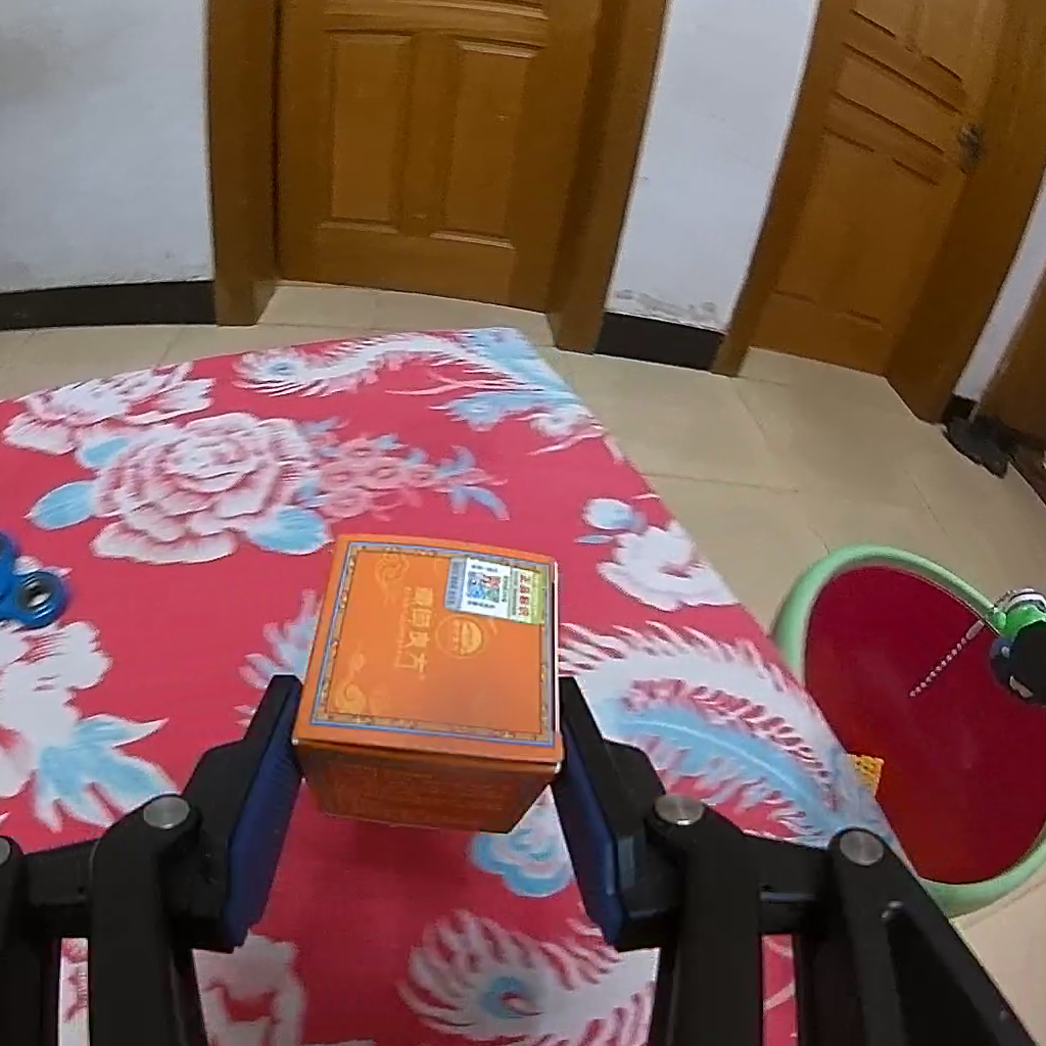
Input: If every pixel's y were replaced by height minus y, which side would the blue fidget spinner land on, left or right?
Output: left
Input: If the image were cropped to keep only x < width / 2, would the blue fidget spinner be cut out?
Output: no
